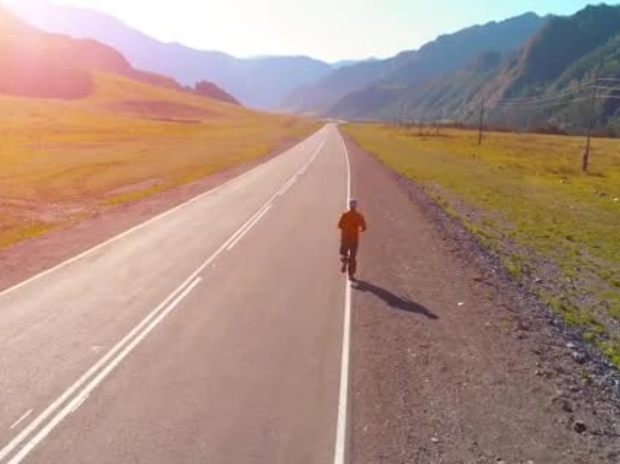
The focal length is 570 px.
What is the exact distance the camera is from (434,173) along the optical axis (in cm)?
4285

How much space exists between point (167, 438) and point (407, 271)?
9.30 meters

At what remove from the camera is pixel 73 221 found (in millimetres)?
22869

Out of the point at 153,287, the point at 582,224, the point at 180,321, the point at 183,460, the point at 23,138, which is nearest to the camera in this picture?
the point at 183,460

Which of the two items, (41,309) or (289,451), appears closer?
(289,451)

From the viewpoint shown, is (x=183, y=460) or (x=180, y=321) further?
(x=180, y=321)

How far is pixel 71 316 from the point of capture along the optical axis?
1175 cm

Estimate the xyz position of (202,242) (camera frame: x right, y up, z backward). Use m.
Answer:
(-3.36, -0.34, -18.33)

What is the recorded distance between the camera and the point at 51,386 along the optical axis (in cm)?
875

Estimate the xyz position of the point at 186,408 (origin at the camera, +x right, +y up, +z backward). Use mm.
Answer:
(-1704, -2450, -8097)

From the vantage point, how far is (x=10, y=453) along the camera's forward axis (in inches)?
278

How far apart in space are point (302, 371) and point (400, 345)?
210 cm

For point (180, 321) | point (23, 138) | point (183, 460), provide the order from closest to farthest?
point (183, 460) < point (180, 321) < point (23, 138)

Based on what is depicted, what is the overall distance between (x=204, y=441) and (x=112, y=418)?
1.43 meters

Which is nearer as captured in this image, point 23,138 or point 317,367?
point 317,367

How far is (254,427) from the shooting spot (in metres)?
7.57

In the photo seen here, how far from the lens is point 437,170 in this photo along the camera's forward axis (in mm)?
45237

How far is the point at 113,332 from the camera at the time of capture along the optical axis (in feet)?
35.6

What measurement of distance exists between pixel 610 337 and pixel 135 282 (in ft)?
35.6

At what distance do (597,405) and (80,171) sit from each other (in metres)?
37.5

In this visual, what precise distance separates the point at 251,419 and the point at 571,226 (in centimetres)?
2103

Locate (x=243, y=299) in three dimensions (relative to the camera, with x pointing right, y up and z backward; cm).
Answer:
(-147, -150, -1288)

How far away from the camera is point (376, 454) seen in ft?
22.9
